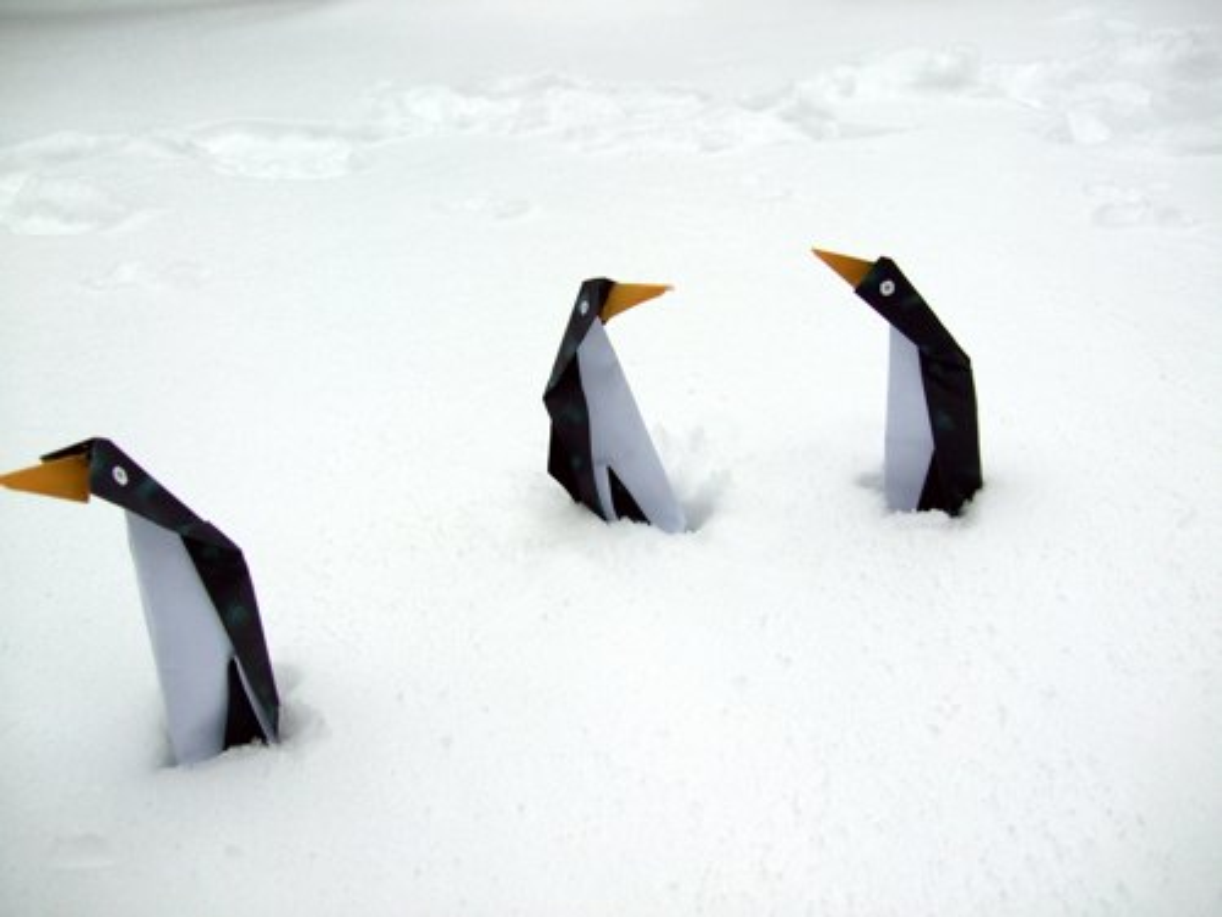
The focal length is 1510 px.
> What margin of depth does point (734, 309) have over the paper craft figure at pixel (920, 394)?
23.5 centimetres
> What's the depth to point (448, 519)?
70.3 centimetres
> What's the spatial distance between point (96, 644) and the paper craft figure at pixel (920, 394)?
36.8 centimetres
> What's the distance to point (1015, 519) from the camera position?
66.3 centimetres
